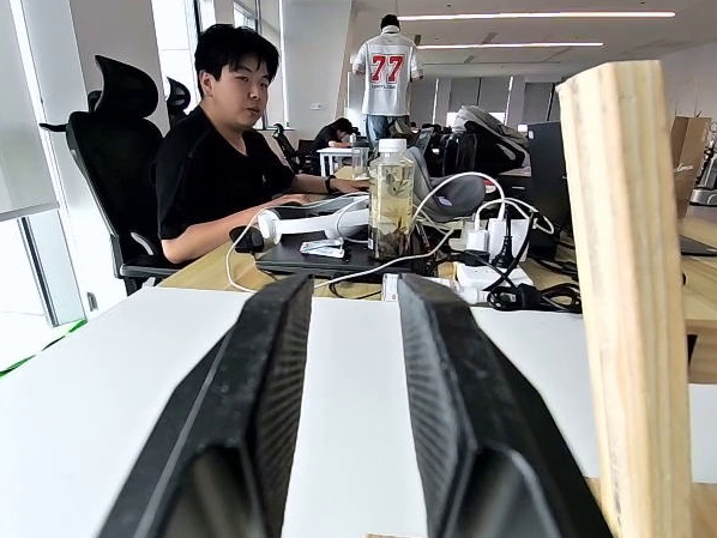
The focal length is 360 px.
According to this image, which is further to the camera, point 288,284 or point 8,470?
point 8,470

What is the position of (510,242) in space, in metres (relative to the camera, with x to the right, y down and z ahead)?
(0.230, -0.040, 0.553)

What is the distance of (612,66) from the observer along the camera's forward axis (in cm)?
11.4

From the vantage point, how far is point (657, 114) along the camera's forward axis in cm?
11.5

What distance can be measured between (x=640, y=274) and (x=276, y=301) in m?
0.124

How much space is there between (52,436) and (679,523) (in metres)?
0.384

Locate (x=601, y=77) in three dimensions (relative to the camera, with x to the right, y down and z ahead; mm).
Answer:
(77, -61, 117)

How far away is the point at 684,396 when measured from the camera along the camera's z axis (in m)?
0.129

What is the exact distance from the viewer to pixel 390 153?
20.90 inches

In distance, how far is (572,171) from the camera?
13.3 cm

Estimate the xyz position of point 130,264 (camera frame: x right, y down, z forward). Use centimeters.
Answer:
(-66.8, -1.3, 106.4)

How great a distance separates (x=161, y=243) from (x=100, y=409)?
766mm

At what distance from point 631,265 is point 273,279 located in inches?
20.45

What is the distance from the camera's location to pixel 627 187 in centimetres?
12.1

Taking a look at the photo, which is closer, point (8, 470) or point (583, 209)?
point (583, 209)

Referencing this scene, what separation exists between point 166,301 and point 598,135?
52.0 centimetres

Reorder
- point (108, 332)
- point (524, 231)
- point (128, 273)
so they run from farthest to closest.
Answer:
point (128, 273) → point (524, 231) → point (108, 332)

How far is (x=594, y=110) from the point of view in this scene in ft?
0.395

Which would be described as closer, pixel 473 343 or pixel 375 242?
pixel 473 343

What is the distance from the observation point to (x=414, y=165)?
1.763 feet

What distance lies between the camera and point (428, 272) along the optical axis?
0.568 metres

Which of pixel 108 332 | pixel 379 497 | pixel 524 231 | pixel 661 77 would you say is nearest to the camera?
pixel 661 77

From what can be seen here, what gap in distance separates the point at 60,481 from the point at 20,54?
62.80 inches
